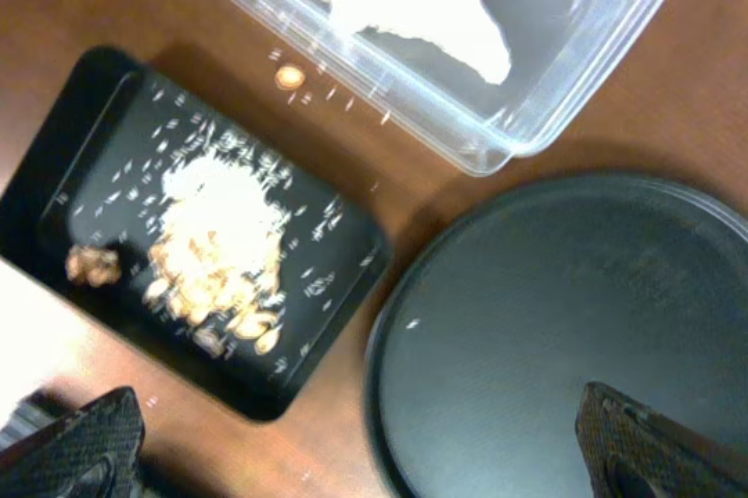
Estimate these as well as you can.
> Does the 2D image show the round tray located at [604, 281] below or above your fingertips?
The round tray located at [604, 281] appears above the fingertips in the 2D image.
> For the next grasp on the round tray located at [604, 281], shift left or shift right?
Right!
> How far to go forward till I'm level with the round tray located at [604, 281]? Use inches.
About 9.9 in, forward only.
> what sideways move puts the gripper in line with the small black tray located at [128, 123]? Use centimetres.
19.4 cm to the left.
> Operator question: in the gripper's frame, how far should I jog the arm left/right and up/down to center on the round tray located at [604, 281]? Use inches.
The in-plane displacement from the gripper axis to the round tray located at [604, 281] amounts to 7.8 in to the right and 4.5 in down.
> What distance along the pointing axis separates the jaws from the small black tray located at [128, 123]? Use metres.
The small black tray located at [128, 123] is 0.303 m ahead.
